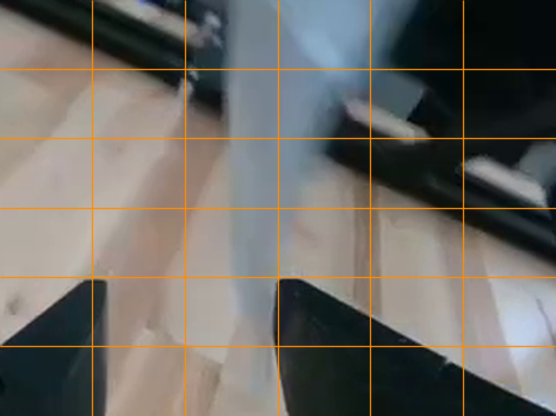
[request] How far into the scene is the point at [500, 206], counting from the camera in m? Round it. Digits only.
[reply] 0.63
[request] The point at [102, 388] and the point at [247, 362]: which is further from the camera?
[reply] point at [247, 362]
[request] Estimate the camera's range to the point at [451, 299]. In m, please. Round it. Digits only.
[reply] 0.49
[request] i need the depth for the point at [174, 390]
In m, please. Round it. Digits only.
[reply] 0.30
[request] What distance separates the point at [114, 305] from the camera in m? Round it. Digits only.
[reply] 0.32
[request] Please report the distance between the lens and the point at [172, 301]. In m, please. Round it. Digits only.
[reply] 0.34
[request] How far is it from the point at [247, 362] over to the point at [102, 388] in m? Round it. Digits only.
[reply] 0.25
